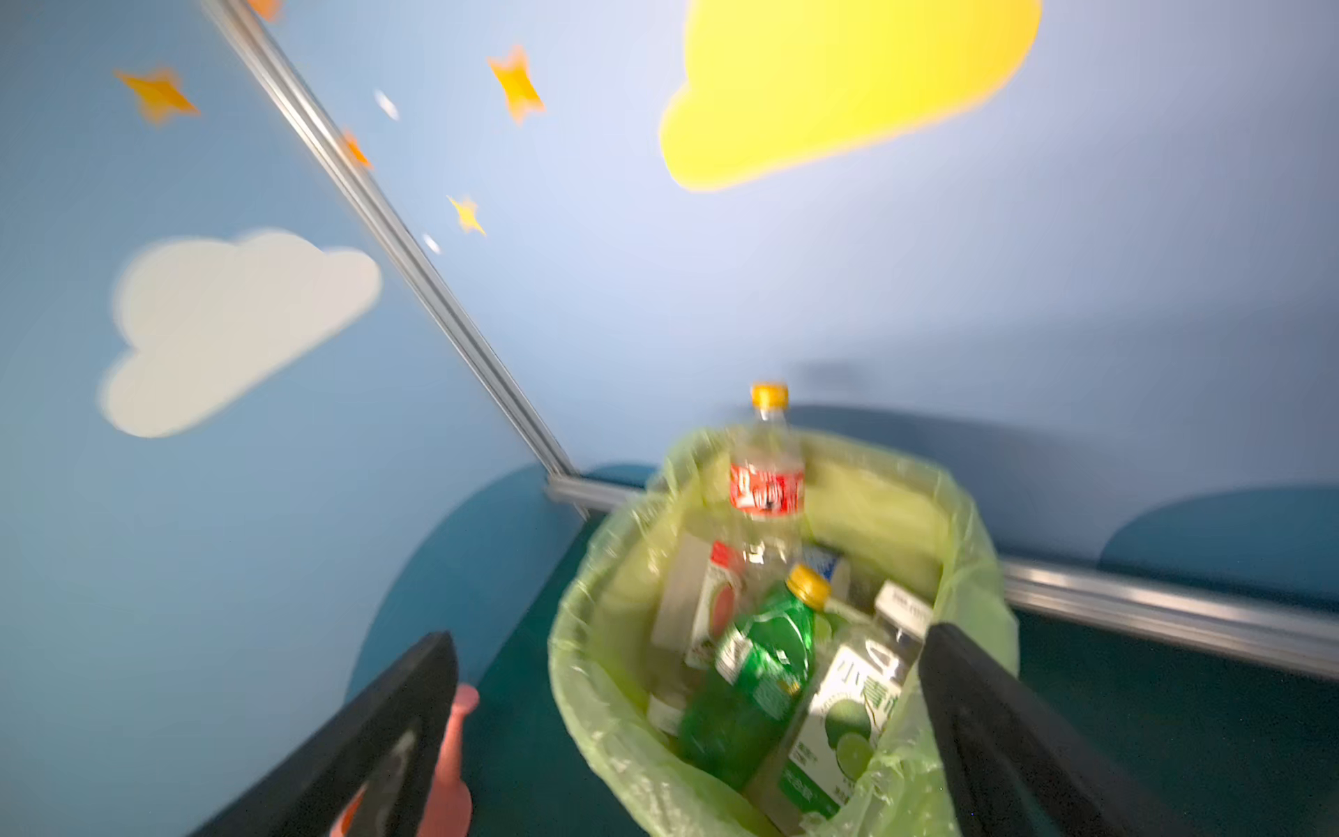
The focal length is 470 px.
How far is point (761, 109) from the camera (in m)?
0.332
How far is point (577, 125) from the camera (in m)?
0.414
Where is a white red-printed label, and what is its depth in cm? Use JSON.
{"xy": [764, 492], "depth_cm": 39.7}
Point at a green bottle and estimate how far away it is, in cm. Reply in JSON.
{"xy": [741, 710], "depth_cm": 32.9}
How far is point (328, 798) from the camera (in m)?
0.069
